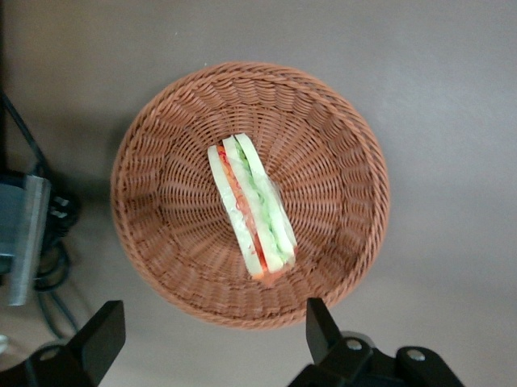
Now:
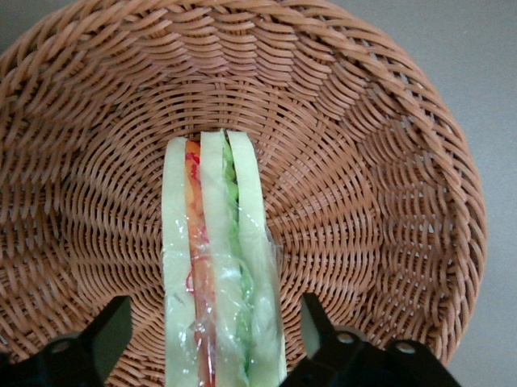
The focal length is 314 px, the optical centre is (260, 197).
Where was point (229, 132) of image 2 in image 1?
[236, 135]
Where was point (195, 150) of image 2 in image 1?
[222, 149]
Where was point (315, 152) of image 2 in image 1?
[286, 132]
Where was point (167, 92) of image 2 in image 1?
[199, 125]
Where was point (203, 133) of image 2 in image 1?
[223, 140]
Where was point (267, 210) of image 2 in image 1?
[270, 171]
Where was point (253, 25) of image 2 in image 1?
[232, 82]
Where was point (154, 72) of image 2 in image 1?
[190, 117]
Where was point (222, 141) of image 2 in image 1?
[234, 141]
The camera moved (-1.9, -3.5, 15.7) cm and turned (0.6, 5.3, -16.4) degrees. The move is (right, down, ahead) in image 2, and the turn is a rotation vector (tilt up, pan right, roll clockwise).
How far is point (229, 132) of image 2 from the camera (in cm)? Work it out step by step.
Same point in image 1: (236, 135)
Lens distortion: small
Without the rotation = (236, 135) rotated by (-0.6, -5.3, 16.4) degrees = (225, 129)
Parallax in x = 225 - 229 = -4 px, too small to triangulate
Estimated depth: about 17.3 cm
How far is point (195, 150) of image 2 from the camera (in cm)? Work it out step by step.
Same point in image 1: (222, 149)
Lens distortion: small
Without the rotation = (222, 149) rotated by (-0.6, -5.3, 16.4) degrees = (208, 139)
Parallax in x = 208 - 195 = 13 px
Pixels from centre = 208 - 260 = -52 px
Depth = (focal length * move right - pixels from centre * move ahead) / parallax = (314 * (-1.9) - (-52) * 15.7) / 13 = (-596.6 - (-816.4)) / 13 = 219.8 / 13 = 16.9 cm
